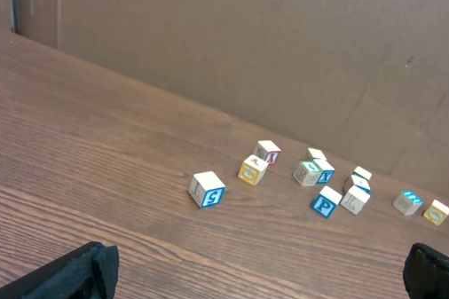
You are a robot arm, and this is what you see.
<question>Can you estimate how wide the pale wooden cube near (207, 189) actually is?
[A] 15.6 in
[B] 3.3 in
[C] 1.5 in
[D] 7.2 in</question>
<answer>[C]</answer>
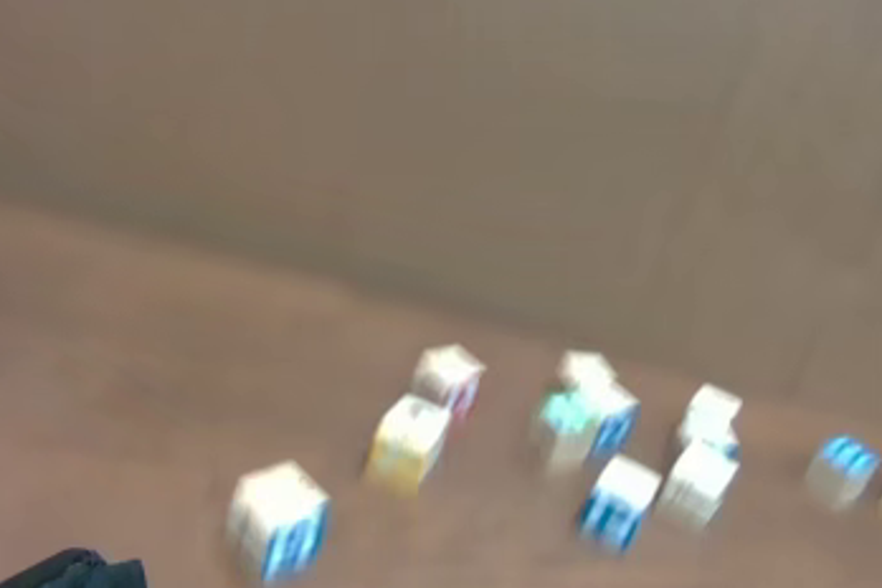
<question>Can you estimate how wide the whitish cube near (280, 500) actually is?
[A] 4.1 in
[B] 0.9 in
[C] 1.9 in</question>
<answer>[C]</answer>
